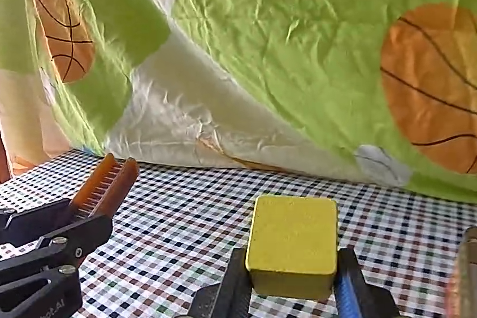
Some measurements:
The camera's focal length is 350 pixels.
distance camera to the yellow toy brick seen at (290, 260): 100 mm.
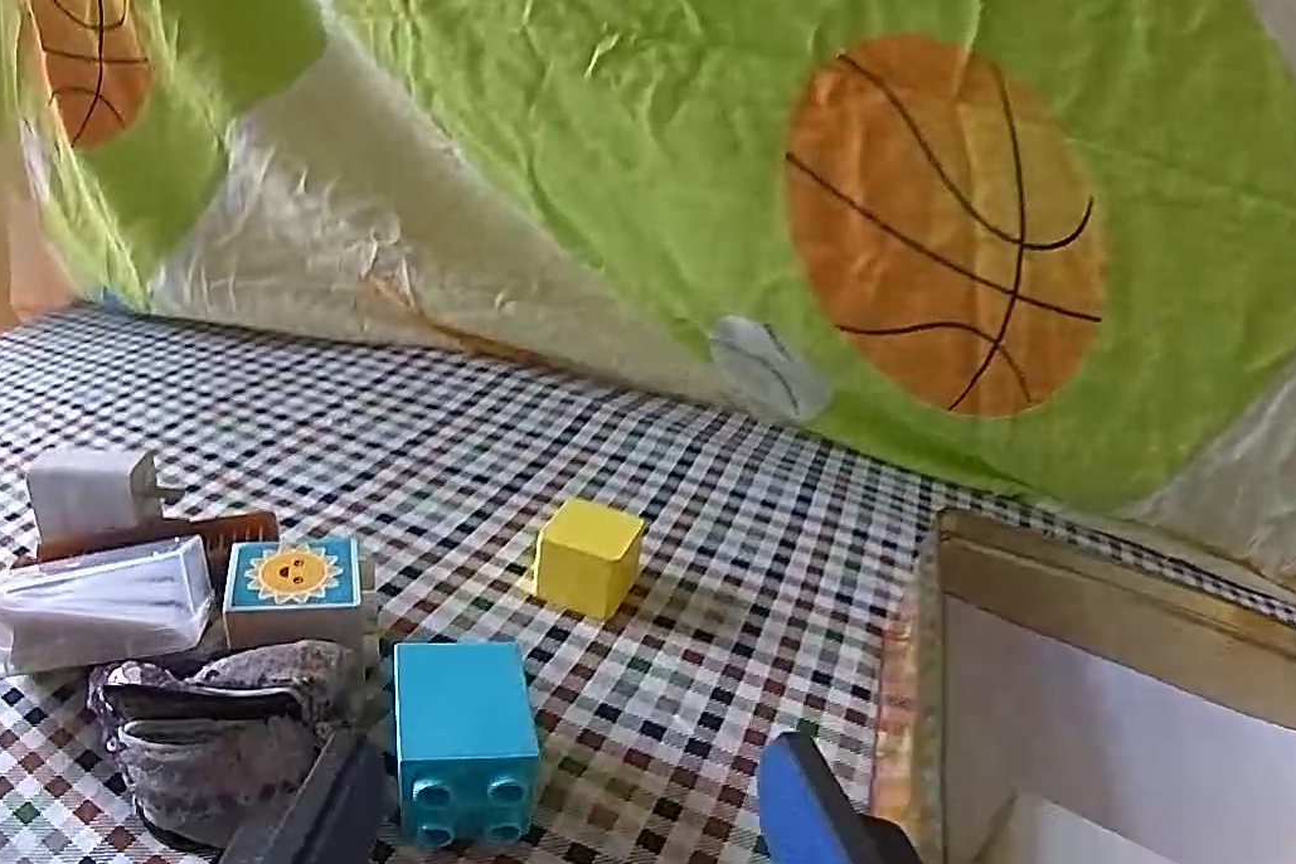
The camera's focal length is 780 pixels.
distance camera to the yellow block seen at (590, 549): 244 mm.
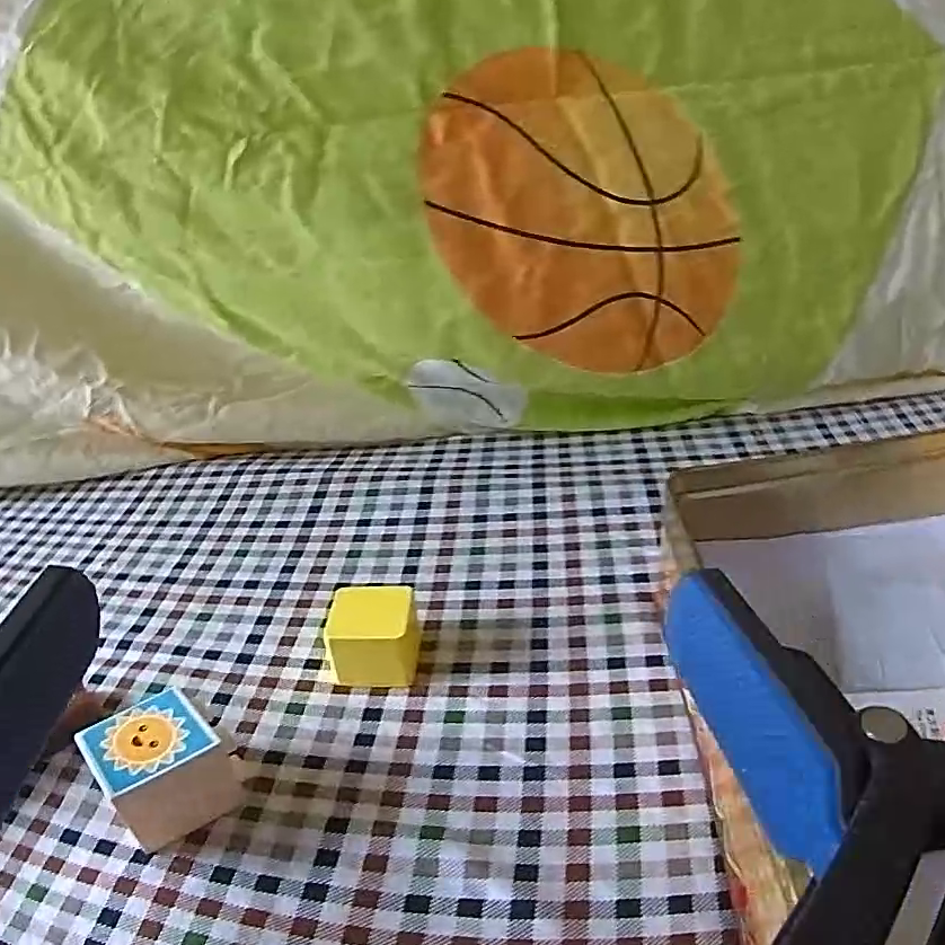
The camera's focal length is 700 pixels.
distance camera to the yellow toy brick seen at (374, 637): 220 mm.
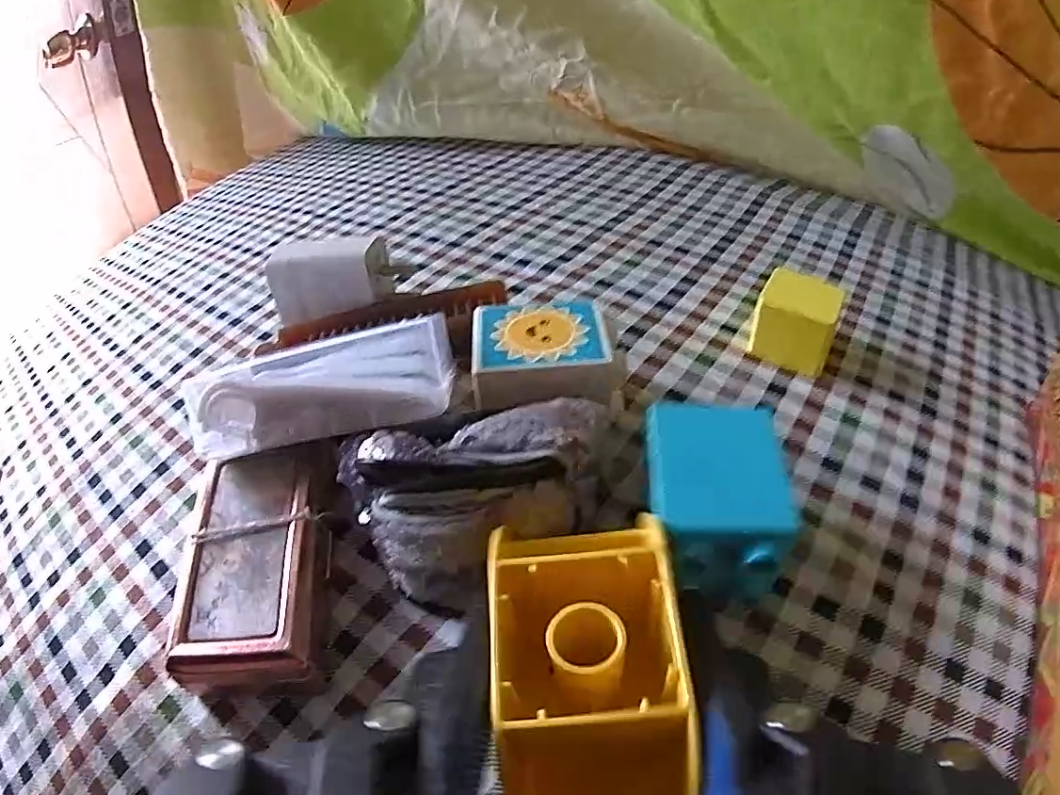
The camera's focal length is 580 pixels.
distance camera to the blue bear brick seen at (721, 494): 123 mm.
